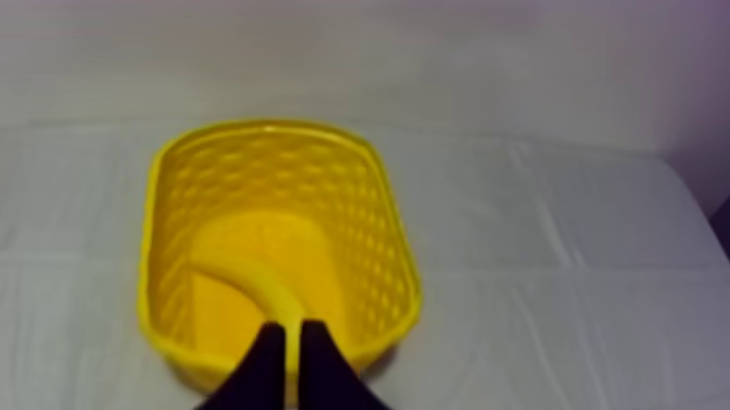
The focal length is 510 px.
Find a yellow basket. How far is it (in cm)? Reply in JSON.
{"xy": [274, 244], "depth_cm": 46.1}
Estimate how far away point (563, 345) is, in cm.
42.8
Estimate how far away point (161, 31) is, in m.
0.473
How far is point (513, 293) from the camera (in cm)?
45.8
